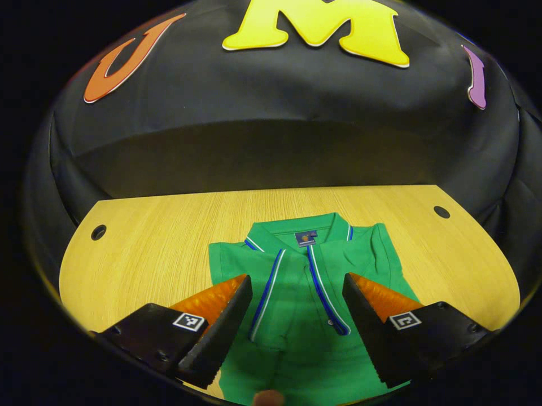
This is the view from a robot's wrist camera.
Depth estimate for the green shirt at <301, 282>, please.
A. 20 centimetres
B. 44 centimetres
A.
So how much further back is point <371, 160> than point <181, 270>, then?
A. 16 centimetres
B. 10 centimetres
B.
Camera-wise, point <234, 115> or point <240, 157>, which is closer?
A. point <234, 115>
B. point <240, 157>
A.
